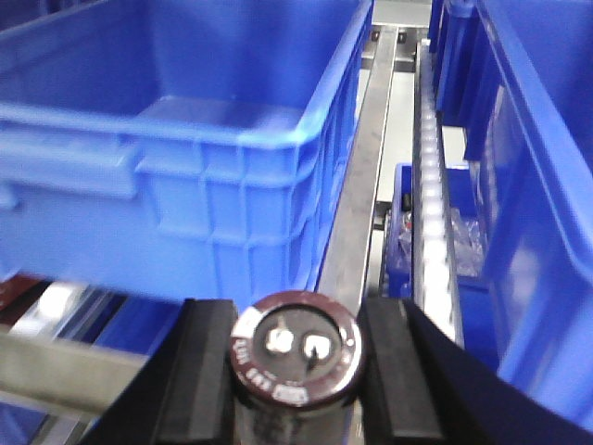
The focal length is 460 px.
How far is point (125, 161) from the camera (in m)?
0.281
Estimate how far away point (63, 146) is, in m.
0.287
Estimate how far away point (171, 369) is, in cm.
8.6
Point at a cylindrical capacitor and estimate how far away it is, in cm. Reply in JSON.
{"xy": [295, 350], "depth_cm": 9.3}
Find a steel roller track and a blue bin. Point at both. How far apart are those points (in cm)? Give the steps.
Steel roller track: pixel (428, 213), depth ≈ 51.5 cm
Blue bin: pixel (185, 176), depth ≈ 29.4 cm
Difference in the image plane ≈ 22.1 cm
Depth difference = 51.5 - 29.4 = 22.1 cm
Straight-line distance = sqrt(difference in the image plane^2 + depth difference^2) = sqrt(22.1^2 + 22.1^2) = 31.3 cm
